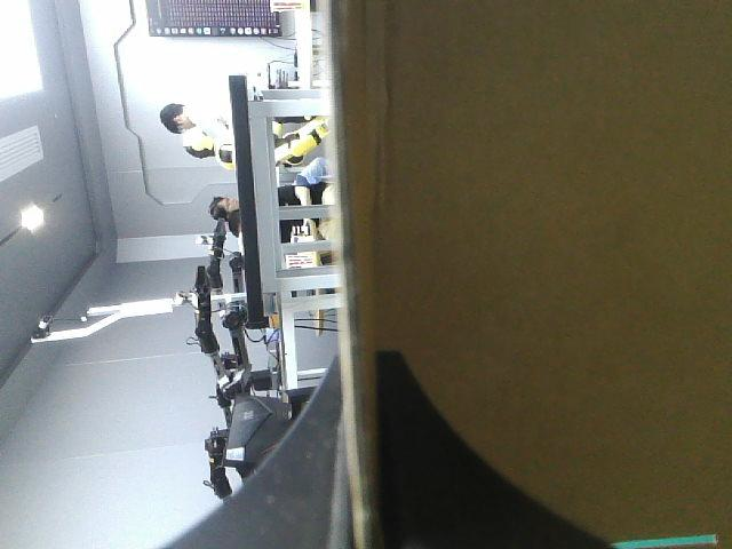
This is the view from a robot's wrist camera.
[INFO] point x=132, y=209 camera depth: 4.86 m
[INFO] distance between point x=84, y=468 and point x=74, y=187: 2.35 m
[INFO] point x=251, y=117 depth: 1.54 m
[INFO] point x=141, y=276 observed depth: 4.86 m
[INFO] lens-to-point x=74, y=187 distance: 4.57 m
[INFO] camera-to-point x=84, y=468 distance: 3.13 m
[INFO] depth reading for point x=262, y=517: 0.06 m
